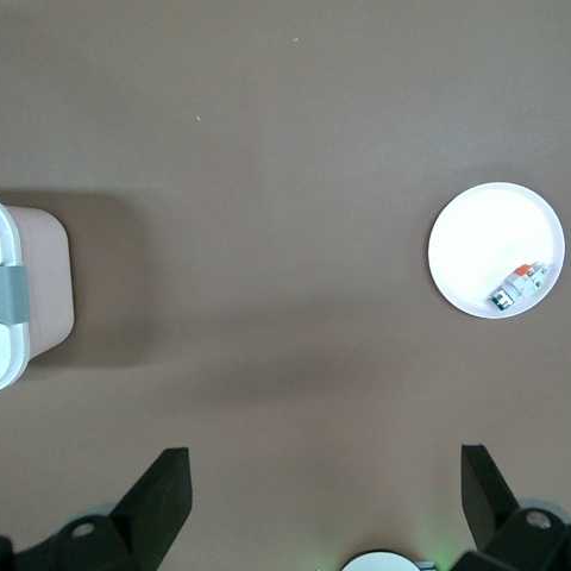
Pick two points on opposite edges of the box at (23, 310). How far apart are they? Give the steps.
True span ≈ 20.2 cm
Endpoints: (23, 208), (23, 371)
Apparent span = 371 − 208 = 163 px
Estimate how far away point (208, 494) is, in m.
0.701
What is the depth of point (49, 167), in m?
0.633
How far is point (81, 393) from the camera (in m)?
0.681
